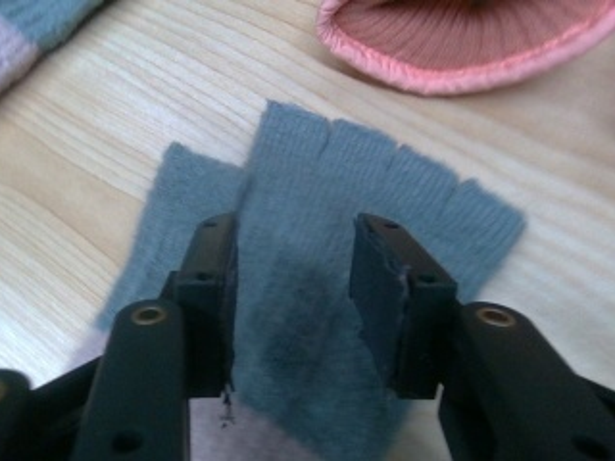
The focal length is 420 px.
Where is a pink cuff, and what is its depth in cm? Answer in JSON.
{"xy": [441, 47], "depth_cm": 14.8}
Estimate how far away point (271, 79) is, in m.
0.169
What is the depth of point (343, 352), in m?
0.127
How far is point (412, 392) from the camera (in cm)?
7.7
